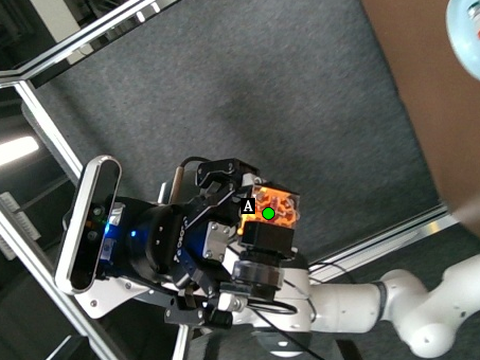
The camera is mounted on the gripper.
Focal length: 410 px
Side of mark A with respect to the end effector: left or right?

Right

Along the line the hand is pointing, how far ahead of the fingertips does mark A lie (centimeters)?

14 cm

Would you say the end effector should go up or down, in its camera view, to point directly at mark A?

Up

